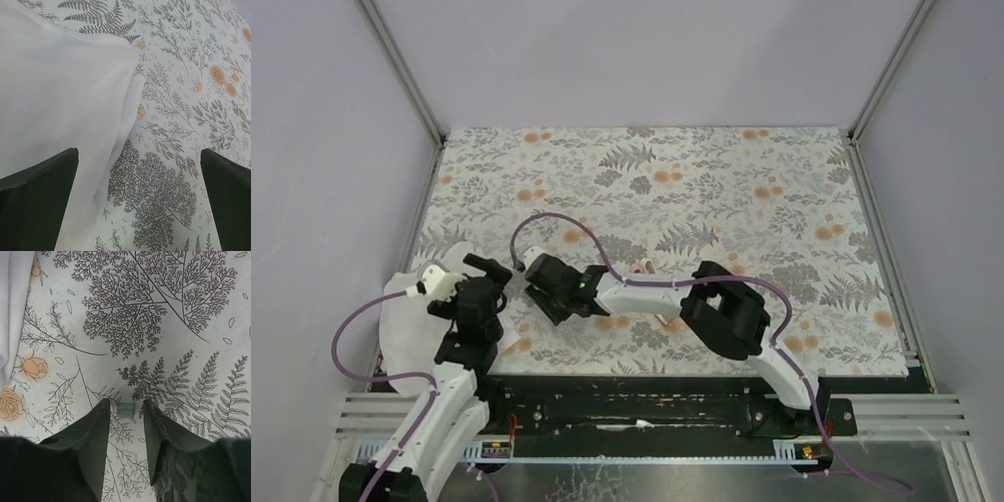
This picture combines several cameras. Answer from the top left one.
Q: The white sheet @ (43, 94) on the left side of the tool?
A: yep
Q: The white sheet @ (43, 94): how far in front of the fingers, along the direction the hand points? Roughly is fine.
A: about 0.07 meters
